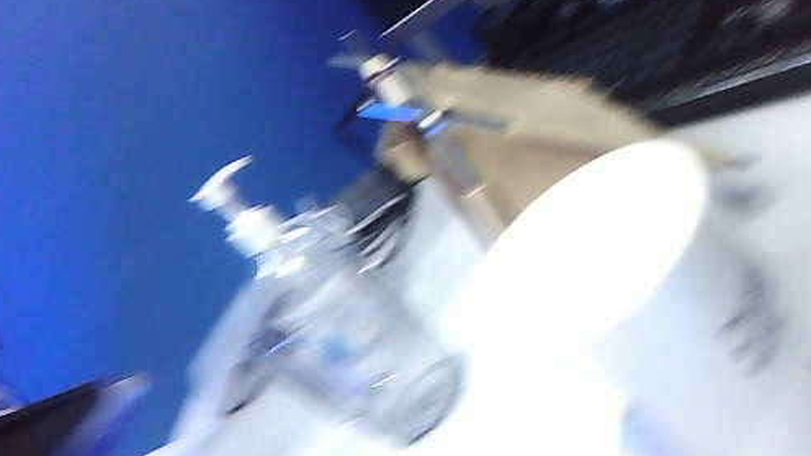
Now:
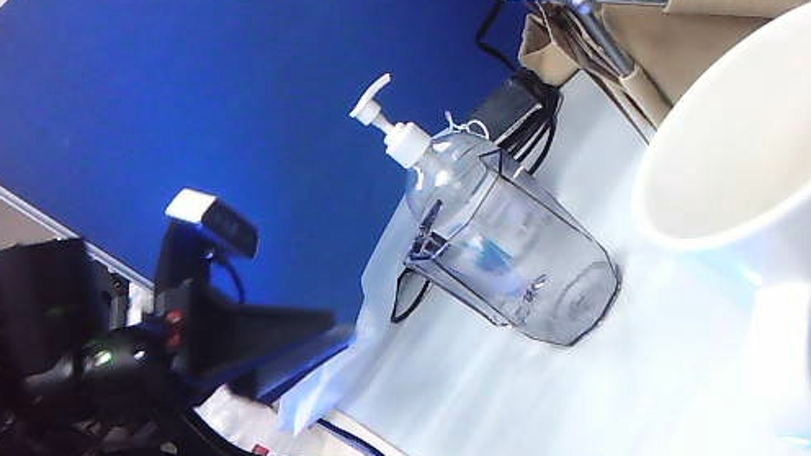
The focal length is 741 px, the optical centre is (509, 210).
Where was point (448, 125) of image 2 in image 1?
[298, 214]
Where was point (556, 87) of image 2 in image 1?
[410, 185]
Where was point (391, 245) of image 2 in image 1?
[228, 335]
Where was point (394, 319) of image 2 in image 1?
[227, 411]
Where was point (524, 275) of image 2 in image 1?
[368, 370]
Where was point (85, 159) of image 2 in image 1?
out of view
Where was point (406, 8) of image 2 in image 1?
[266, 95]
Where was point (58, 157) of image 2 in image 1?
out of view
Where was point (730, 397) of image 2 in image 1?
out of view
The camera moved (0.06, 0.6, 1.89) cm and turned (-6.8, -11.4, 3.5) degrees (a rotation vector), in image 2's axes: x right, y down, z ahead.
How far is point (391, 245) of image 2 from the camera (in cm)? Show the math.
Same point in image 1: (228, 335)
Lens distortion: small
Without the rotation = (228, 335) rotated by (6.8, 11.4, -3.5) degrees = (394, 253)
Parallax in y = 253 − 245 = 8 px, too small to triangulate
Depth by eye ≈ 75.6 cm
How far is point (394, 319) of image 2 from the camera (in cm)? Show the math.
Same point in image 1: (227, 411)
Lens distortion: small
Without the rotation = (227, 411) rotated by (6.8, 11.4, -3.5) degrees = (400, 322)
Parallax in x = 400 − 394 = 6 px, too small to triangulate
Depth by eye ≈ 70.6 cm
